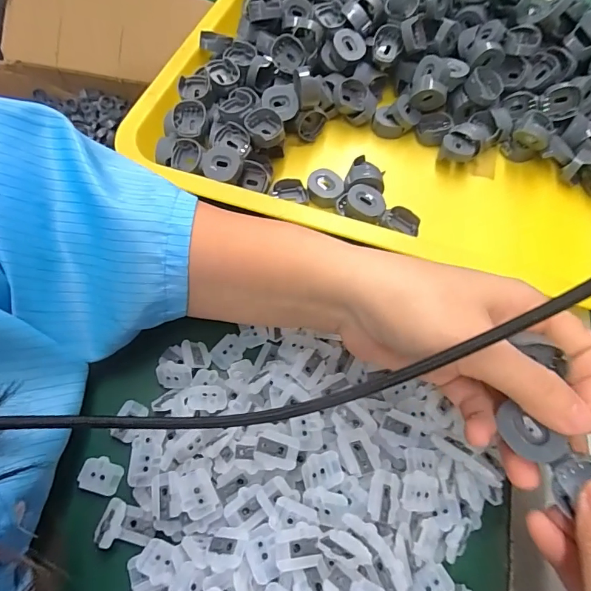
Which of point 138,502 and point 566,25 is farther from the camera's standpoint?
point 566,25

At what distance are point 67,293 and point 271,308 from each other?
0.115m

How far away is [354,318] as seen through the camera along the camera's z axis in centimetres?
19.4

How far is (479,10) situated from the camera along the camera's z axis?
347 mm

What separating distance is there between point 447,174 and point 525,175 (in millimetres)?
63

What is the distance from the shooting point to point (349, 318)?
0.196 m

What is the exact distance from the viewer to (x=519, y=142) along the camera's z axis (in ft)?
1.102

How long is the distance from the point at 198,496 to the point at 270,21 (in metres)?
0.365

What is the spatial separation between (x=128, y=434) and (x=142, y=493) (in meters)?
0.034

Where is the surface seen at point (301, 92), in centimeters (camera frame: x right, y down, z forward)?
(0.4, -15.1, 31.6)

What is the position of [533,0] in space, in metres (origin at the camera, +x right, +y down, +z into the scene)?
(0.196, -0.243, 0.350)

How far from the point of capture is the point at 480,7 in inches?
13.66

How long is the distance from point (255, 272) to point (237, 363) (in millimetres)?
76

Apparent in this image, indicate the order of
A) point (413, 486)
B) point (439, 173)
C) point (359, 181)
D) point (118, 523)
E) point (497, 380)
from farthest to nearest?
point (439, 173) > point (359, 181) > point (118, 523) > point (413, 486) > point (497, 380)

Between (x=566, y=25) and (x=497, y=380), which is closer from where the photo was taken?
(x=497, y=380)

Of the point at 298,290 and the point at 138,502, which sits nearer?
the point at 298,290

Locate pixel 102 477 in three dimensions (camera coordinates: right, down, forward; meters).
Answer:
(-0.104, 0.098, 0.229)

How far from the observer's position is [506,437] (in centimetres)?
18.7

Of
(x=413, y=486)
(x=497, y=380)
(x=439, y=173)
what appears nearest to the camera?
(x=497, y=380)

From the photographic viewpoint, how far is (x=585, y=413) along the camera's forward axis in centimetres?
16.5

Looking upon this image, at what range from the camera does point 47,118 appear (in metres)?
0.223

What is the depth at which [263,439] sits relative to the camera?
8.05 inches

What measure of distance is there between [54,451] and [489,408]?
205 mm
